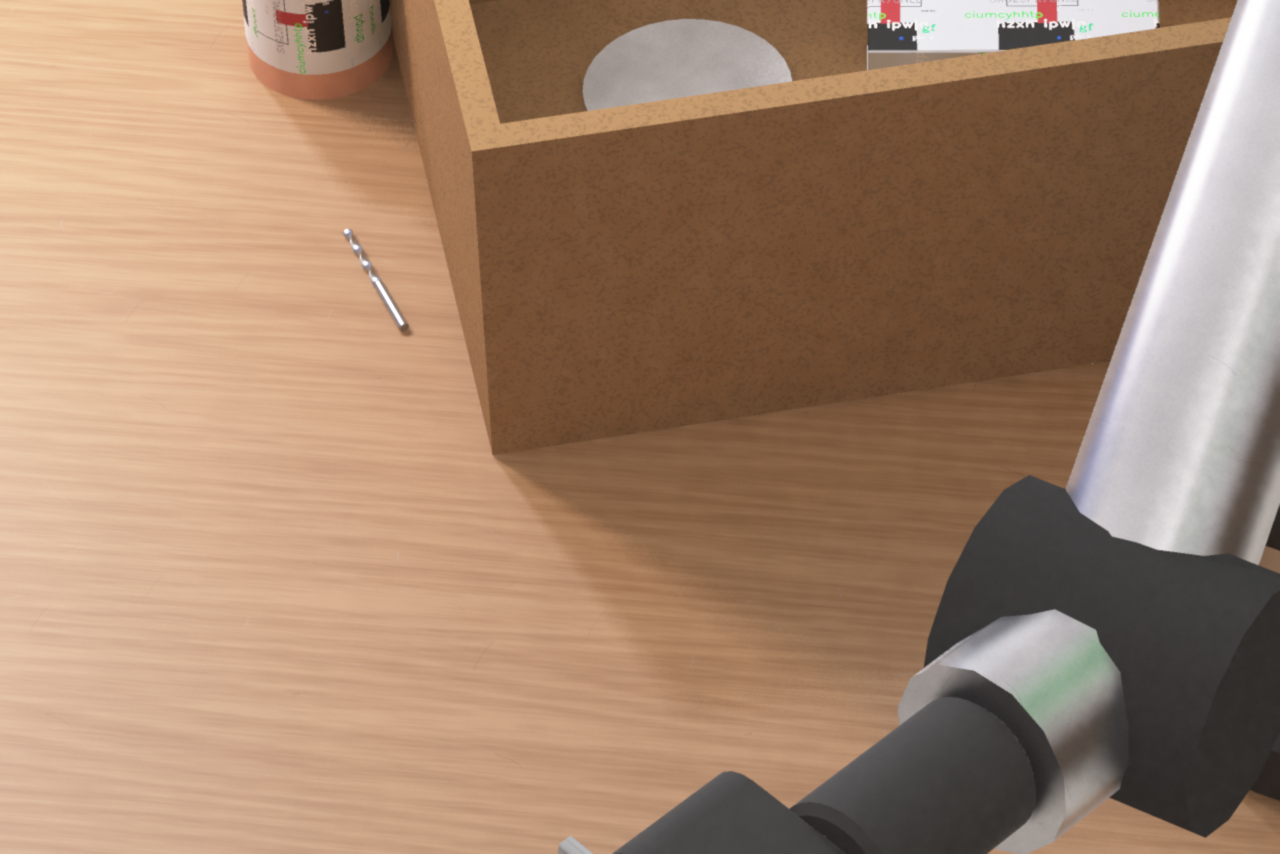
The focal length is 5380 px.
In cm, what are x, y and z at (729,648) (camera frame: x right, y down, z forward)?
(3.6, 8.9, 216.7)

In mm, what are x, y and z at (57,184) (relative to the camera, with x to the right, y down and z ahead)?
(-258, -107, 2378)

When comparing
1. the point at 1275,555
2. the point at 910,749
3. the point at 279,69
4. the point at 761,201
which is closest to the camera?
the point at 910,749

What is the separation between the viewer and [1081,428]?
2.251 m

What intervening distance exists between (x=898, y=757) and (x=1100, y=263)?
2.038 ft

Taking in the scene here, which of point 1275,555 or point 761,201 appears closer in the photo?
point 1275,555

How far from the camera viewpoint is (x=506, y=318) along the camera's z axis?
2196 millimetres

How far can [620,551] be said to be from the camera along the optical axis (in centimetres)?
220.8

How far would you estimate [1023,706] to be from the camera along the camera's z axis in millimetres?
1661

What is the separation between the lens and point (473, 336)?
2.253 metres

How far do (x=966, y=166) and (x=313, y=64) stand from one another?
35.5cm

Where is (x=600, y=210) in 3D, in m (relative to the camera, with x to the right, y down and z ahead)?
(-0.016, -0.087, 2.164)

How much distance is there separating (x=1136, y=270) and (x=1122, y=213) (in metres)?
0.034

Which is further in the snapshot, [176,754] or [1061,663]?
[176,754]

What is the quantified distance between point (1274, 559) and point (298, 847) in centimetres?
39.5

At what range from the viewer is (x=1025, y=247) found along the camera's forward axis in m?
2.222

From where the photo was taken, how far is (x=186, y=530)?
87.54 inches

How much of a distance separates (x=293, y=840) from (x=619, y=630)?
0.167 metres

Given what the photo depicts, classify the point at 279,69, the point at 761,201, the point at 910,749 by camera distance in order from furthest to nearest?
the point at 279,69 → the point at 761,201 → the point at 910,749

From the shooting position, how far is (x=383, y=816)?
6.918ft

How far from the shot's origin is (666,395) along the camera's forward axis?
2.243 m

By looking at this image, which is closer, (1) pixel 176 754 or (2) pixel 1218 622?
(2) pixel 1218 622

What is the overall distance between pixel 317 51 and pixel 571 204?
27.3 centimetres
